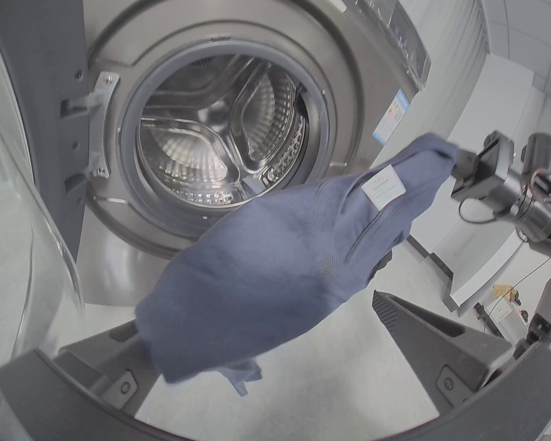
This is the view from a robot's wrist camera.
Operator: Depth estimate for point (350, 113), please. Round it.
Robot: About 27 centimeters
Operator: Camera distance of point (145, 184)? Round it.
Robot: About 23 centimeters
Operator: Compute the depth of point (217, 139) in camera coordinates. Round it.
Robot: About 50 centimeters
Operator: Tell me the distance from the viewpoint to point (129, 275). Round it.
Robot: About 31 centimeters
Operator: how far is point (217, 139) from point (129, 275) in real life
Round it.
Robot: About 42 centimeters
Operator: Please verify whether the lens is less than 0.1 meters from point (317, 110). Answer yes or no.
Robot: No
